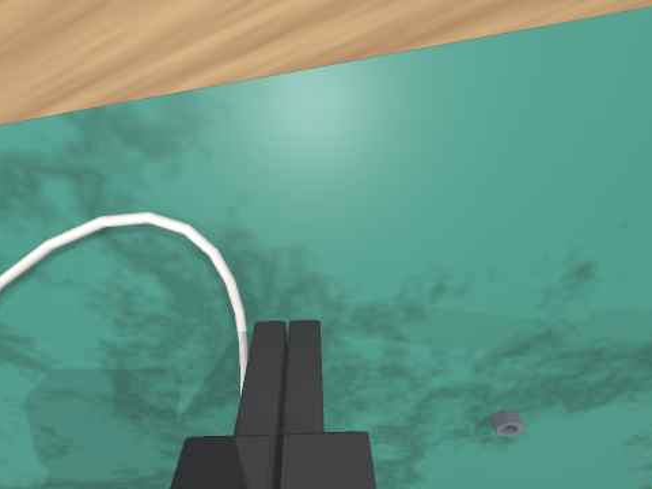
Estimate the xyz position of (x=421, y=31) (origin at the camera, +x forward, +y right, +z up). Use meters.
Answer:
(0.085, 0.024, 0.053)

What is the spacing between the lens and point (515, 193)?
10.8 cm

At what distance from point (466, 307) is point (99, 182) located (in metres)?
0.137

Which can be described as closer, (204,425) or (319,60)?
(319,60)

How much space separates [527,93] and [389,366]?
0.390 ft

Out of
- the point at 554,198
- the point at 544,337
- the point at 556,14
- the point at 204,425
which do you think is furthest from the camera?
the point at 204,425

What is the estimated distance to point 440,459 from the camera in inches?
8.19

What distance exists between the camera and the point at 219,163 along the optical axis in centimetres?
10.2

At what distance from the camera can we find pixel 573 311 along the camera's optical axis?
138 millimetres

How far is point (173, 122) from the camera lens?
0.095 metres

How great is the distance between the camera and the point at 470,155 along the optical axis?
10.1 centimetres

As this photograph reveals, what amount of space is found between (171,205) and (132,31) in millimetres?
48

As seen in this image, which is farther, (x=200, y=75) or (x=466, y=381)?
(x=466, y=381)

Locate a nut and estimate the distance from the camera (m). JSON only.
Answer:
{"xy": [504, 420], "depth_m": 0.174}

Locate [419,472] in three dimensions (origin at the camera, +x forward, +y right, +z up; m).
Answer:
(0.217, 0.059, -0.145)

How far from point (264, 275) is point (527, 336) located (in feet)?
0.373

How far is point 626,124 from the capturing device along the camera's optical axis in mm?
96

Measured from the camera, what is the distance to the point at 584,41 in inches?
3.34
